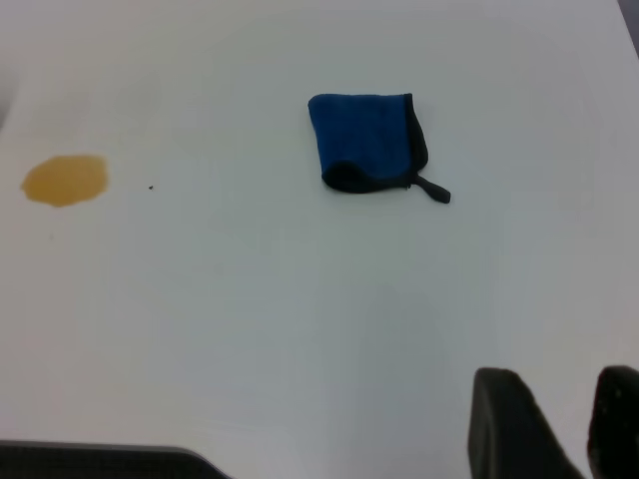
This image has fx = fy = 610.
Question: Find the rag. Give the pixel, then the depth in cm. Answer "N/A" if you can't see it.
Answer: (368, 143), 60.3cm

